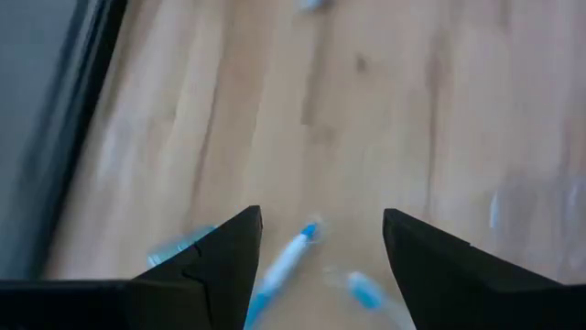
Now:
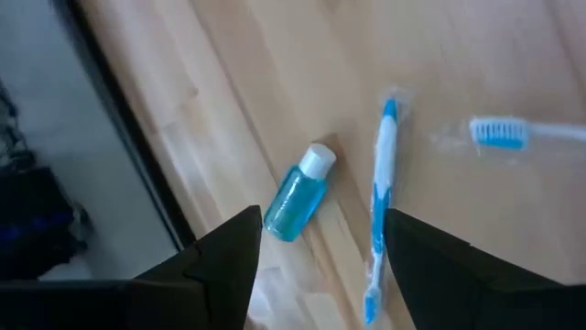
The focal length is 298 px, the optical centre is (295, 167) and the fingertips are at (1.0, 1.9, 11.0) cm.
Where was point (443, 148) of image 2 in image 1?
[327, 281]
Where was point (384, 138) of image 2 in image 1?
[292, 249]
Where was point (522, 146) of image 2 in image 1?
[372, 307]
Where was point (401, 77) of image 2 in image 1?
[327, 214]
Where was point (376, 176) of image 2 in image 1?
[271, 274]
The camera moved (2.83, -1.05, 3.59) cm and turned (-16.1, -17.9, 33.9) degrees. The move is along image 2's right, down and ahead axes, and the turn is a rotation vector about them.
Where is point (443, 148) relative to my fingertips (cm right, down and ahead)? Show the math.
Same point in image 1: (327, 281)
Lens distortion: small, but there's too little parallax to triangulate reliably
Depth ≈ 19.8 cm
Right of the camera = (x - centre x) · depth / focal length = (443 - 295) · 19.8 / 298 = 9.8 cm
Down from the camera = (y - centre y) · depth / focal length = (148 - 167) · 19.8 / 298 = -1.3 cm
From the fingertips = (right, down, depth) - fingertips = (9.8, -1.3, 19.8) - (1.0, 1.9, 11.0) = (8.8, -3.2, 8.8) cm
Between the fingers? no
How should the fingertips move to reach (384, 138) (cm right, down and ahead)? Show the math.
Same point in image 1: (292, 249)
Lens distortion: small
With the camera's turn undone = (292, 249) rotated by (16.1, 17.9, -33.9) degrees = (406, 129)
Disparity in x = 406 - 384 = 22 px
Pixels from centre = 406 - 295 = 111 px
Depth = (focal length · move right - pixels from centre · move ahead) / disparity = (298 · 2.83 - 111 · 3.59) / 22 = (843.34 - 398.49) / 22 = 444.85 / 22 = 20.2 cm
Right of the camera = (x - centre x) · depth / focal length = (384 - 295) · 20.2 / 298 = 6.0 cm
Down from the camera = (y - centre y) · depth / focal length = (138 - 167) · 20.2 / 298 = -2.0 cm
From the fingertips = (right, down, depth) - fingertips = (6.0, -2.0, 20.2) - (1.0, 1.9, 11.0) = (5.0, -3.9, 9.2) cm
Between the fingers? no
